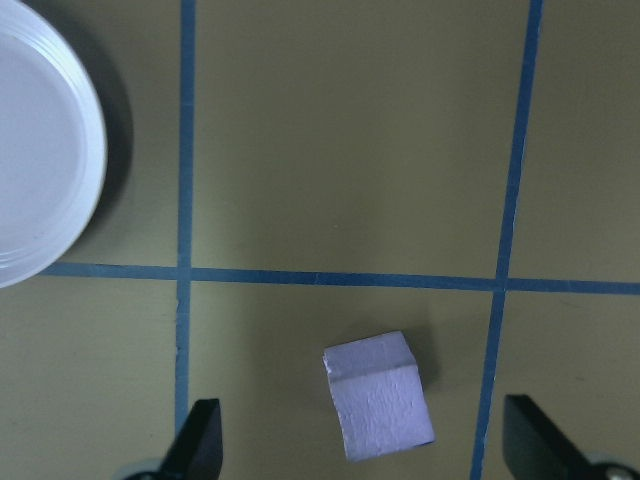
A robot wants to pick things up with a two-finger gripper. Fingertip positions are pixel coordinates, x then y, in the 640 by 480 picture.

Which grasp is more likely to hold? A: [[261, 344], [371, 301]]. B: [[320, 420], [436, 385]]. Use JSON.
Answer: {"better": "B", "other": "misses"}

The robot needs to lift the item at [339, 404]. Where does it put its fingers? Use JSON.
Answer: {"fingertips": [[321, 405], [431, 378]]}

